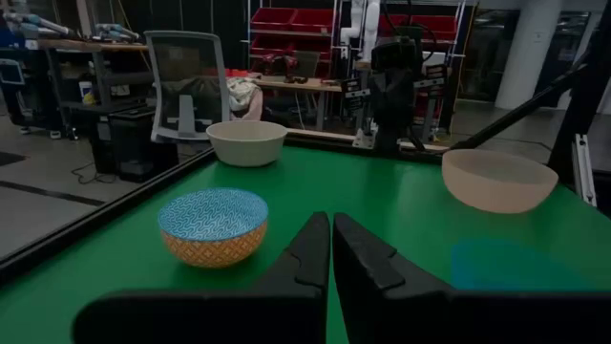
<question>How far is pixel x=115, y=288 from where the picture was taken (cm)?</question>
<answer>about 32.9 centimetres</answer>
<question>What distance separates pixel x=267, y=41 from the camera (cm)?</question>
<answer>about 385.2 centimetres</answer>
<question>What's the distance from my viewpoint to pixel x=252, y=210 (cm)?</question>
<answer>about 38.7 centimetres</answer>
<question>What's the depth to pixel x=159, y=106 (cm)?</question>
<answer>about 228.1 centimetres</answer>
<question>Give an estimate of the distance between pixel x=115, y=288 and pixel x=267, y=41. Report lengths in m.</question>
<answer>about 3.962 metres</answer>
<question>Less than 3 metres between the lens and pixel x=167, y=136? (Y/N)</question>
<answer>Y</answer>
